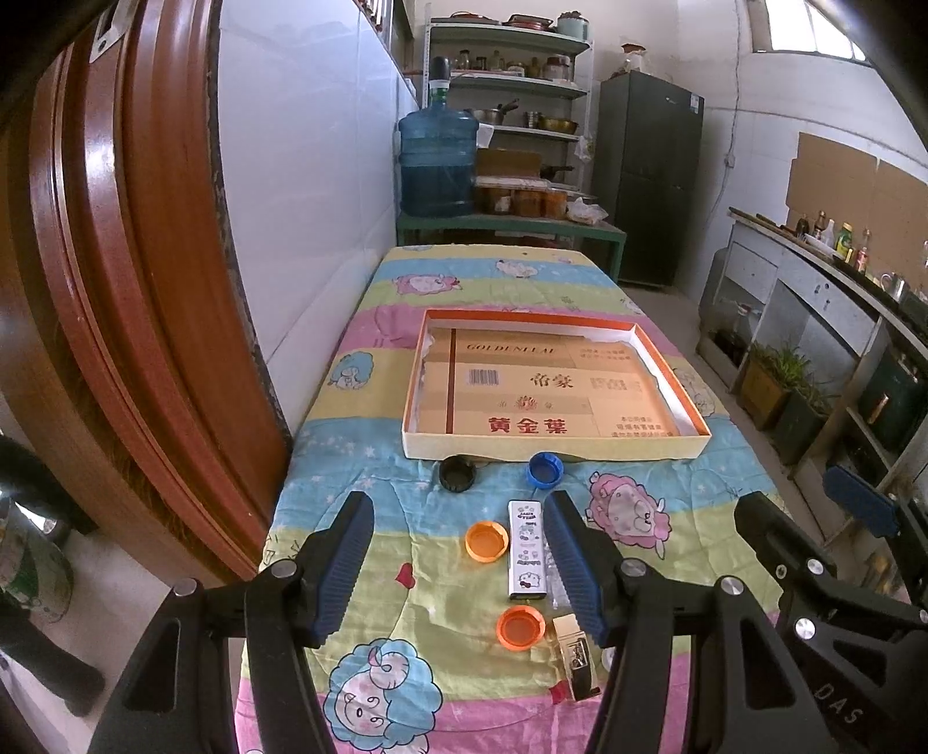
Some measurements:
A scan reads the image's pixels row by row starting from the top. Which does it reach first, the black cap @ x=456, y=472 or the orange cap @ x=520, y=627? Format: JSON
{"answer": "the black cap"}

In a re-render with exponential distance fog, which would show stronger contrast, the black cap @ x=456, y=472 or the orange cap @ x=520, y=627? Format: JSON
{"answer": "the orange cap"}

